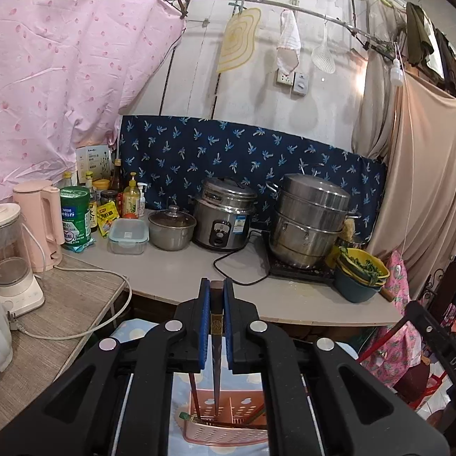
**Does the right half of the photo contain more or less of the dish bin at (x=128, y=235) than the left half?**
less

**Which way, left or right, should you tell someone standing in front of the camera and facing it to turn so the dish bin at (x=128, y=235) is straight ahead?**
right

